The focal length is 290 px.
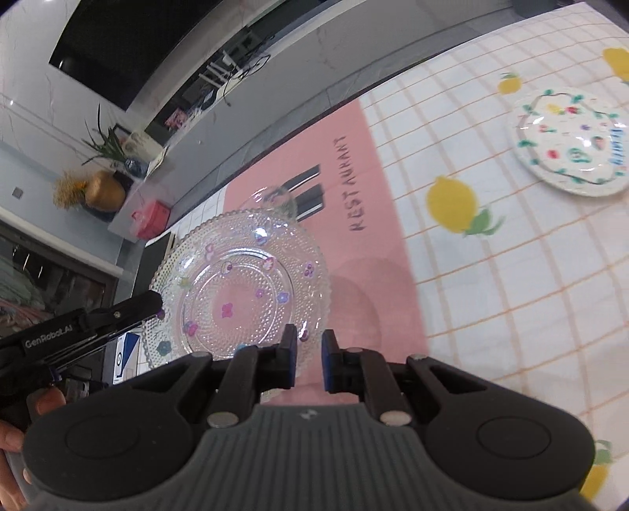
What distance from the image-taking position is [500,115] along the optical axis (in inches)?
9.56

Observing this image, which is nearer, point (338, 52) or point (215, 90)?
point (338, 52)

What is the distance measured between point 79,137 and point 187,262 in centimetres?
223.4

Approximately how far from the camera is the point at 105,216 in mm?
2046

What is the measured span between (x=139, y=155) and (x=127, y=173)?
20.2cm

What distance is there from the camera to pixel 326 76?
123.2 cm

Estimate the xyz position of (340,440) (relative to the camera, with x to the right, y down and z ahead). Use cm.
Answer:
(0.6, 3.4, 5.0)

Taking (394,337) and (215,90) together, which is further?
(215,90)

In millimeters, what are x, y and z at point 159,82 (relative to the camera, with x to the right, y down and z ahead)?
(-903, -1096, 1355)

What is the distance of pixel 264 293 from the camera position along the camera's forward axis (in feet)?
0.62

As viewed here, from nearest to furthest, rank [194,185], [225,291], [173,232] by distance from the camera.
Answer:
[225,291]
[173,232]
[194,185]

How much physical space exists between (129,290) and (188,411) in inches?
94.54

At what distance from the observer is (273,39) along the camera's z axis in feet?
4.07

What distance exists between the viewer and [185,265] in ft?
0.69

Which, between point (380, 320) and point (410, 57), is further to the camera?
point (410, 57)

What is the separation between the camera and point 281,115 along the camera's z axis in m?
1.42

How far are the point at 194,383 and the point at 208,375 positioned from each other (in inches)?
0.45

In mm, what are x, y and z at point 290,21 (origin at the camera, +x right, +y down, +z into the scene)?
(-102, -1290, 1168)

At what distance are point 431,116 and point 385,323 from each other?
0.821 feet

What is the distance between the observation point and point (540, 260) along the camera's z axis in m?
0.18

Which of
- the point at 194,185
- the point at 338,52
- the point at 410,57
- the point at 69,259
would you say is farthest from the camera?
the point at 69,259

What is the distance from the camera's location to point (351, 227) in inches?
12.54

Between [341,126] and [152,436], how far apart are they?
17.21 inches
